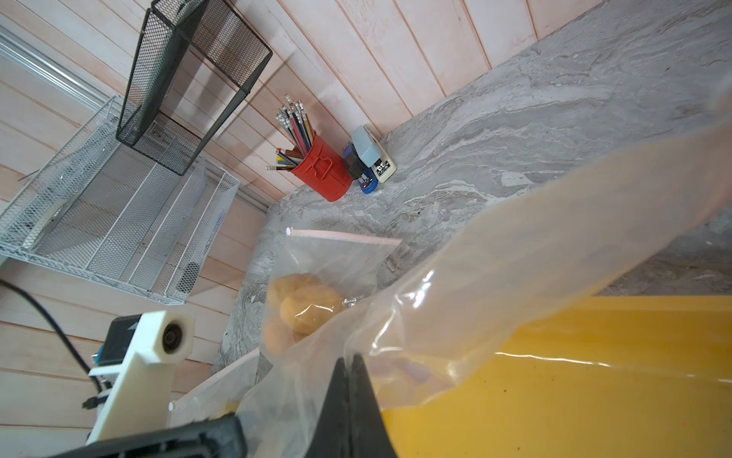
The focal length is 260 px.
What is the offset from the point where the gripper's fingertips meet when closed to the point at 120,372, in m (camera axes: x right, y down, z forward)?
(-0.148, 0.037, 0.068)

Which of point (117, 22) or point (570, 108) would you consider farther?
point (117, 22)

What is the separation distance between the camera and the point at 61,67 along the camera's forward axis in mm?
579

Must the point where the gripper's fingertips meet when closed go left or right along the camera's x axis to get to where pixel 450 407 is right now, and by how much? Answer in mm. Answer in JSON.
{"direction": "right", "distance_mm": 95}

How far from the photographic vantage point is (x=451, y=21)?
38.5 centimetres

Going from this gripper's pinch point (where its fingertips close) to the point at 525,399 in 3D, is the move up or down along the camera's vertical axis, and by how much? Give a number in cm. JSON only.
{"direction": "down", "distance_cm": 8.4}

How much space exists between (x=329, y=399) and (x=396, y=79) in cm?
50.9

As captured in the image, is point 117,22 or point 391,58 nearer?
point 391,58

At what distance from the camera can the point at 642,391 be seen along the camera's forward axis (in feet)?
0.57

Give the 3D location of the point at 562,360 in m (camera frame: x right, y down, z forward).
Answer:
(0.173, 0.102, 0.208)

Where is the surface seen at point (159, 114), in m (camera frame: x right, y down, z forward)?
(-0.444, -0.241, 0.595)

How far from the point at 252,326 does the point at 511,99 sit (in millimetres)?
638

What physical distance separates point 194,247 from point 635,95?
2.559 ft

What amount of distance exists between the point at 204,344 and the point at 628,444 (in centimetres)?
79.9

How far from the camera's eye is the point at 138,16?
0.47m

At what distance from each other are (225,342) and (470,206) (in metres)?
0.65

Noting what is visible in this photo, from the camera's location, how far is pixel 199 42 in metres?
0.49

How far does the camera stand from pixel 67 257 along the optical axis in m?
0.52

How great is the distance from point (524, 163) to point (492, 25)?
21.6cm

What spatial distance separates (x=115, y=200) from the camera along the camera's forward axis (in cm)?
61.1

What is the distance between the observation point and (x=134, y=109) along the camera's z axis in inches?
18.35

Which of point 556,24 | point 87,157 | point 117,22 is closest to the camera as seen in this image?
point 556,24

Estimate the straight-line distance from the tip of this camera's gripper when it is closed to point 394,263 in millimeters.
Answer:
292

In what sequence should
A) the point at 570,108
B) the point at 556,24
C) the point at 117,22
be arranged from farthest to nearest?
1. the point at 117,22
2. the point at 556,24
3. the point at 570,108

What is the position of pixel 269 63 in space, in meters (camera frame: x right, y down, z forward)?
(-0.160, -0.298, 0.505)

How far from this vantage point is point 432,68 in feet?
1.45

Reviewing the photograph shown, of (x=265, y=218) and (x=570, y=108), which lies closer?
(x=570, y=108)
